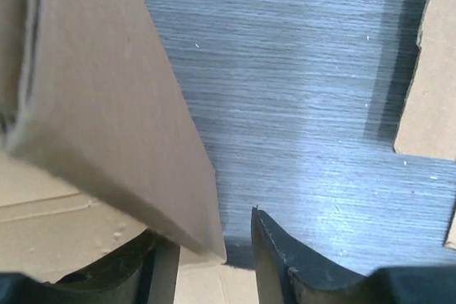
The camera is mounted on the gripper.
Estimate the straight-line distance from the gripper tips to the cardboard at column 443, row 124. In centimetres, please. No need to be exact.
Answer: About 15 cm.
